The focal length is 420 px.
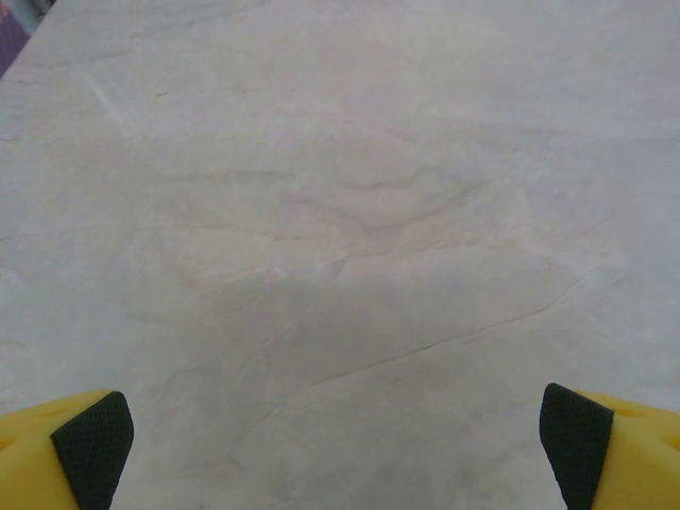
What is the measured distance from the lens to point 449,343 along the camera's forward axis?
167 mm

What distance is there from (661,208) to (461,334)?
0.112m

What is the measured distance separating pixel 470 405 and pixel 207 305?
0.118 m

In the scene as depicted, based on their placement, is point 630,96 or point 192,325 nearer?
point 192,325

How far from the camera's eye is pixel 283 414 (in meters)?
0.161

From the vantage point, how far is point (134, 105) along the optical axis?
0.881ft

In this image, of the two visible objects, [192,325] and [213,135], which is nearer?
[192,325]

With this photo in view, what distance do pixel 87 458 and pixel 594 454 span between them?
0.101 m

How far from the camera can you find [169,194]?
22.6cm

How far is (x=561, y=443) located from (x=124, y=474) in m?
0.151

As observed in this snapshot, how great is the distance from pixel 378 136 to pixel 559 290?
0.120 m

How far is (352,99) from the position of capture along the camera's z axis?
9.75 inches

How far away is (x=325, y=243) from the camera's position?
198 mm

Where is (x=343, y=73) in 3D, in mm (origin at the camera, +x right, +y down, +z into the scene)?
(6, -114, 260)

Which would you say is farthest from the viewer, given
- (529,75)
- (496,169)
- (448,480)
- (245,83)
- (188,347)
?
(245,83)

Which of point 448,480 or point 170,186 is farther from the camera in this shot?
point 170,186

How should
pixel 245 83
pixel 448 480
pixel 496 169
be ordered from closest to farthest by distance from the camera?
pixel 448 480 → pixel 496 169 → pixel 245 83

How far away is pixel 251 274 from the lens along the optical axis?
0.638ft

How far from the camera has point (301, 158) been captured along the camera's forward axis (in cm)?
22.8

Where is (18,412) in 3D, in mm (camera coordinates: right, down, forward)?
(-65, 32, 85)

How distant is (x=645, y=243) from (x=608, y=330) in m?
0.047

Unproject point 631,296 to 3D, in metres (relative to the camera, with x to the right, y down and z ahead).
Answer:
(0.121, 0.017, 0.169)

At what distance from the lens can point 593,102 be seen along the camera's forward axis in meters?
0.225
